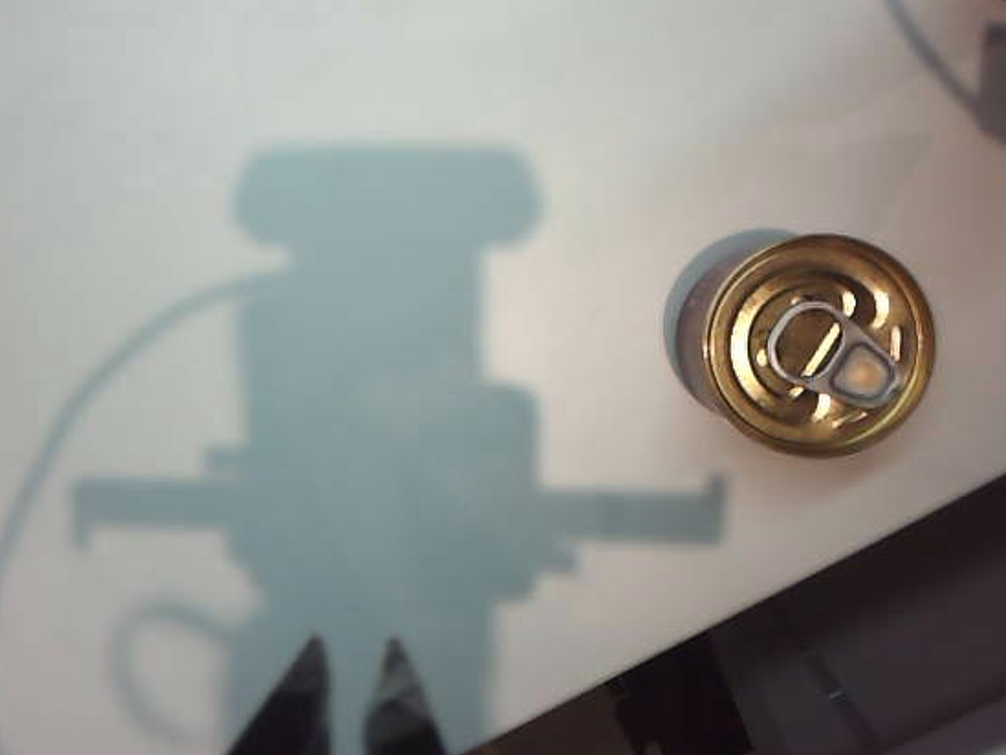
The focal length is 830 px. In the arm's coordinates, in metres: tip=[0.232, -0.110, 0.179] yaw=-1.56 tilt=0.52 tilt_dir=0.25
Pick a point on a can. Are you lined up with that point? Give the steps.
Can: at (805, 339)
Where the gripper would land: (473, 465)
Gap right in the picture ≈ 0.083 m
Gap up in the picture ≈ 0.040 m
Picture right, in the arm's axes = (cos(yaw), sin(yaw)) = (cos(-1.56), sin(-1.56)) = (0.011, -1.000)
Picture up, in the arm's axes = (-sin(yaw), cos(yaw)) = (1.000, 0.011)
Move = gap right * picture right + gap up * picture up = 0.083 * (0.011, -1.000) + 0.040 * (1.000, 0.011) = (0.041, -0.083) m
Goal = tip + move = (0.232, -0.110) + (0.041, -0.083) = (0.273, -0.193) m
Length of the move = sqrt(0.041^2 + (-0.083)^2) = 0.093 m
Lined up (within 0.02 m)? 0.093 >= 0.02, so no
